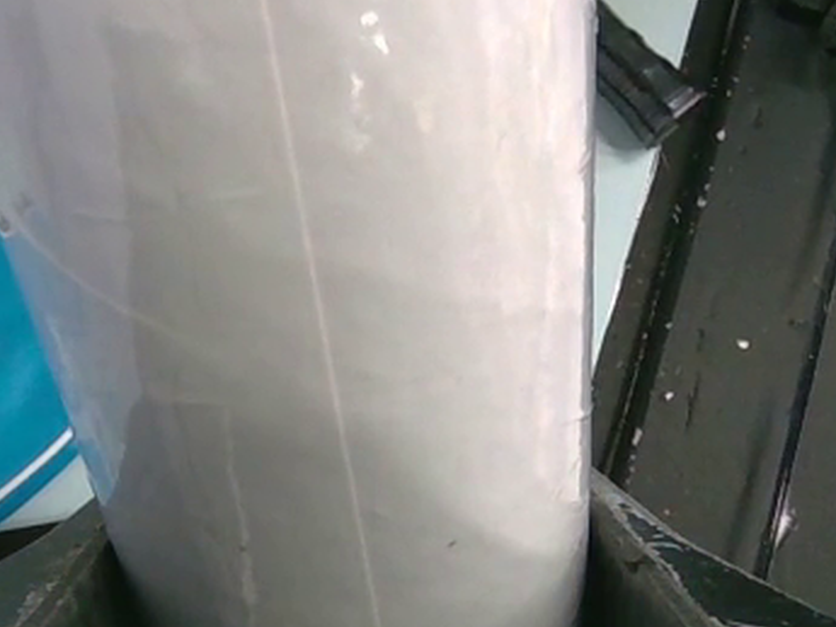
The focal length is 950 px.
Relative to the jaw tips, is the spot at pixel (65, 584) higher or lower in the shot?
lower
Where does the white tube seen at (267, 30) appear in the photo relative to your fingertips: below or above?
above
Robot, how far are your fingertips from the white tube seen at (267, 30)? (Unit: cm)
approximately 9.0 centimeters
